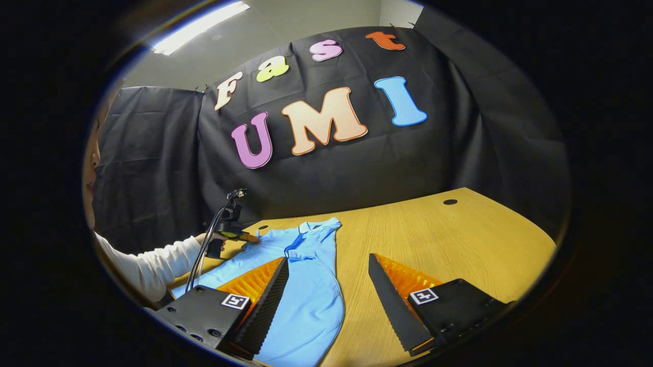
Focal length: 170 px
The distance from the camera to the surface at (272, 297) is 0.081 m.
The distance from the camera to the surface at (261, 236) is 0.612 m.
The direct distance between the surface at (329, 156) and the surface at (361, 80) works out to 0.468 m.
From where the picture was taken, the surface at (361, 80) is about 0.613 m away.
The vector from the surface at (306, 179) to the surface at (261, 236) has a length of 0.359 m.
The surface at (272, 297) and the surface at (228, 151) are 1.009 m apart.
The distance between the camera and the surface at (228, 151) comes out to 0.843 m.
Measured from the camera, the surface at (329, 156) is 0.710 m away.
